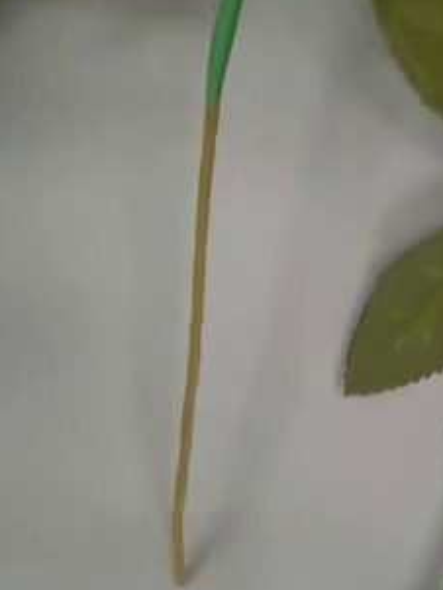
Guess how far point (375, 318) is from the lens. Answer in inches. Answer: 7.4 in
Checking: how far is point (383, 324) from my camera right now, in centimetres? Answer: 18.8 cm
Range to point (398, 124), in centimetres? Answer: 17.6 cm
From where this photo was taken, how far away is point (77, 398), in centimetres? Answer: 22.3 cm
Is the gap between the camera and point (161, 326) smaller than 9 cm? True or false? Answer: false
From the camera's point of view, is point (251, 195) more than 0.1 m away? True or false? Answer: true
